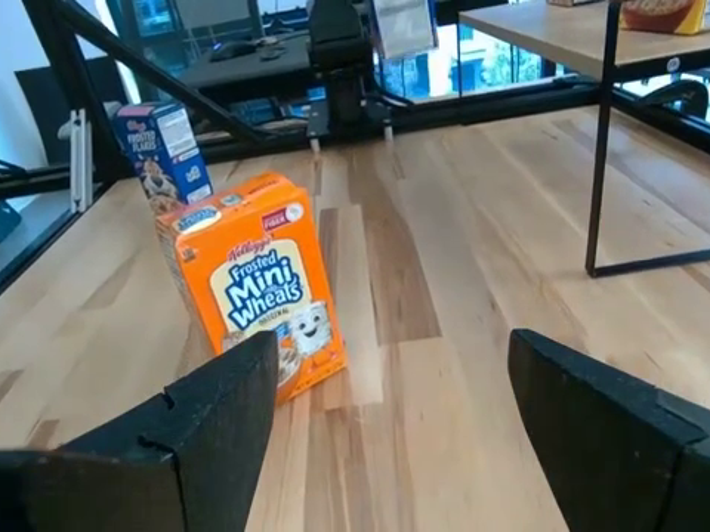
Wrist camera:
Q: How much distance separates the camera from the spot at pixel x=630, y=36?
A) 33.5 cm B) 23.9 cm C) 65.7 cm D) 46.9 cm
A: A
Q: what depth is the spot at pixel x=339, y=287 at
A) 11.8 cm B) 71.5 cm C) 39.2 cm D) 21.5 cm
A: C
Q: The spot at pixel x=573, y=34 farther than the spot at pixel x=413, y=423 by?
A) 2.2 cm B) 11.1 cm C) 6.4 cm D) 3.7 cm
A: B
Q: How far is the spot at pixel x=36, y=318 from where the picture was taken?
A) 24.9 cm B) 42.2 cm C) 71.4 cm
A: B
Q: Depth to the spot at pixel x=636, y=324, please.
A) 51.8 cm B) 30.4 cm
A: B
